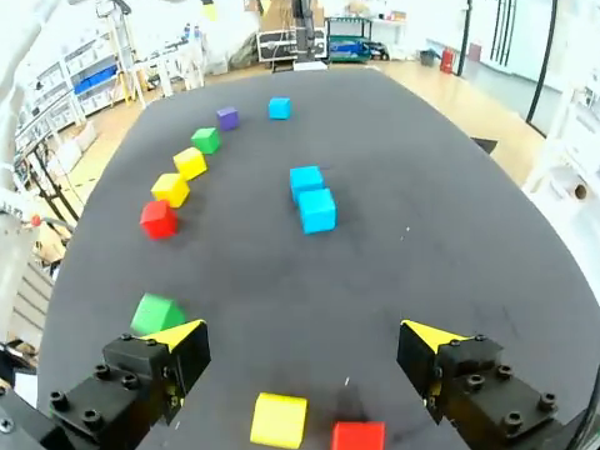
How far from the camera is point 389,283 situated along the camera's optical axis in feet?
0.721

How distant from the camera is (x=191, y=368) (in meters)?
0.083

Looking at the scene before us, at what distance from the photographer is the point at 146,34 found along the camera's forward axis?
2.687m

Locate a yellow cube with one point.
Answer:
[279,419]

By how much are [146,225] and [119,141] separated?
2734mm

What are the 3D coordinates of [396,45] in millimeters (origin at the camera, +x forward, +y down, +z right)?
(3622, -3171, 1641)

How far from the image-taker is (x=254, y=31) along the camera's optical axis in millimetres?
3121

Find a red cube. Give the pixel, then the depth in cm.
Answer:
(358,448), 11.1 cm

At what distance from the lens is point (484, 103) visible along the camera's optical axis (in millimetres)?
2536

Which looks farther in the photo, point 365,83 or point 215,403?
point 365,83

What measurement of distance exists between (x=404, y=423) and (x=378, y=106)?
0.507m

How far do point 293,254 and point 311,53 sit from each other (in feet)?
8.758

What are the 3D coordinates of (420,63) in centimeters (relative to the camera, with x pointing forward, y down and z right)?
(368.5, -290.1, 208.6)

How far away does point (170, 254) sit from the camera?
0.254 metres

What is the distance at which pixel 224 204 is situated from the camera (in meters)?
0.299

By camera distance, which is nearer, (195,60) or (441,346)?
(441,346)

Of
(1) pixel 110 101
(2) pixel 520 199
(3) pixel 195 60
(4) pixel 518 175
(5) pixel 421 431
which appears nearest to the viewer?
(5) pixel 421 431

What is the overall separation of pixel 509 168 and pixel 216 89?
2150mm

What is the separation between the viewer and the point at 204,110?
509mm
